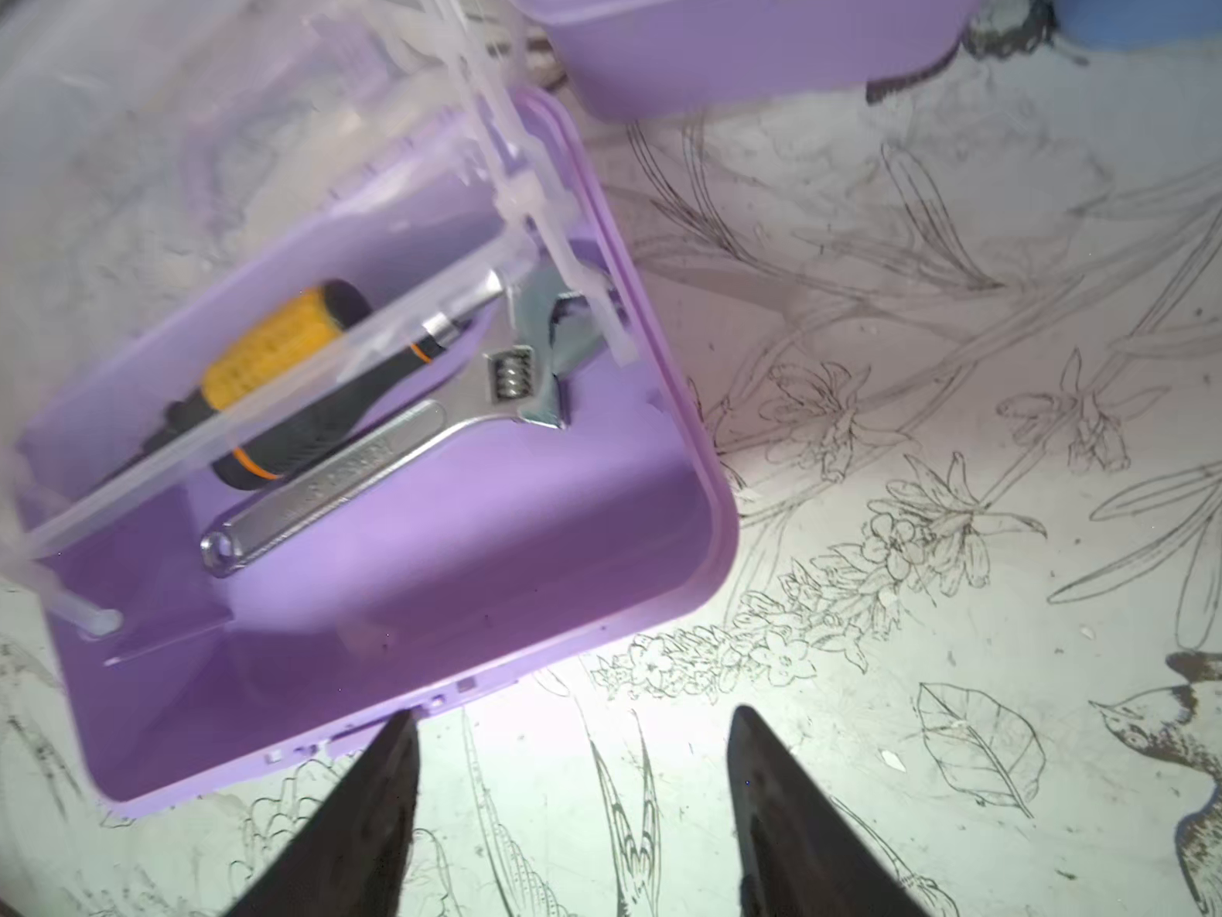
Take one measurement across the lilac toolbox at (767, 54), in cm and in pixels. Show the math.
Actual size ≈ 13.5 cm
Opposite edges: (557, 54), (944, 54)
Apparent size = 944 - 557 = 387 px
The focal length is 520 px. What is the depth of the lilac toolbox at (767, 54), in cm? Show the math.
Depth = focal length × actual size / apparent size = 520 × 13.5 / 387 = 18.1 cm
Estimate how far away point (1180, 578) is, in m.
0.169
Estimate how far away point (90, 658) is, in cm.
22.2
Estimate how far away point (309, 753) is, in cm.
17.8
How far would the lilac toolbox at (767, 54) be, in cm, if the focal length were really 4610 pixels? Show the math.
Depth = focal length × actual size / apparent size = 4610 × 13.5 / 387 = 160.8 cm
